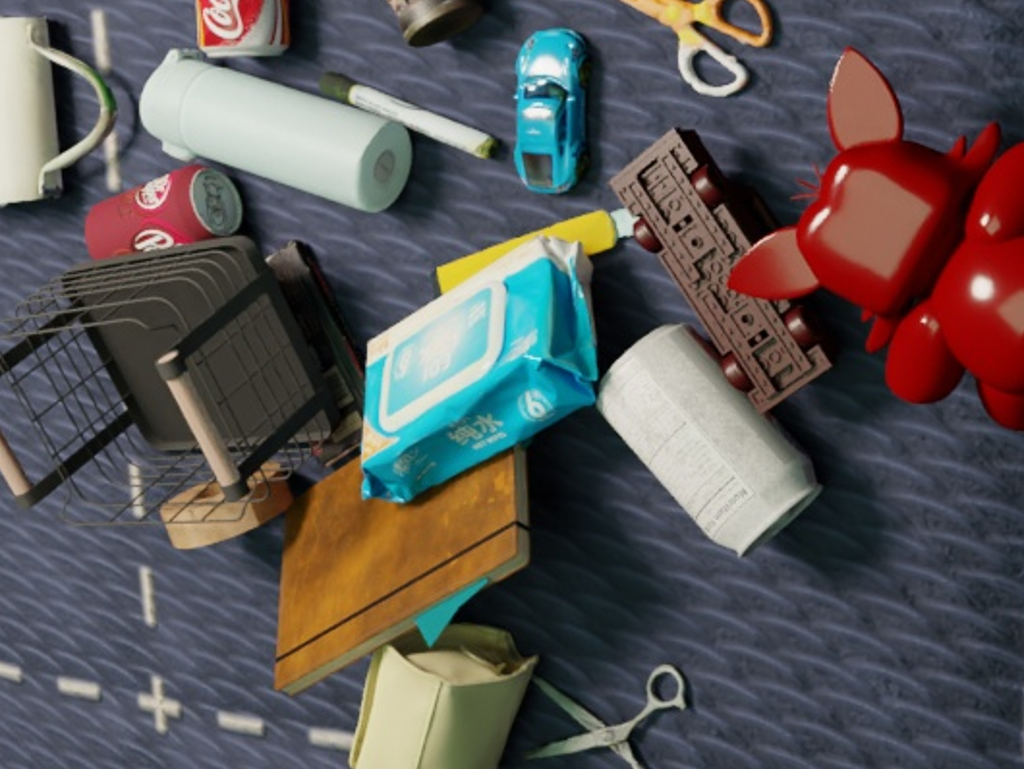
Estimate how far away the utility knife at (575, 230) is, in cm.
117.2
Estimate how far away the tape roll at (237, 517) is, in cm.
130.1
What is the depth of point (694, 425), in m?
1.053
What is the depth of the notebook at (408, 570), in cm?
120.1
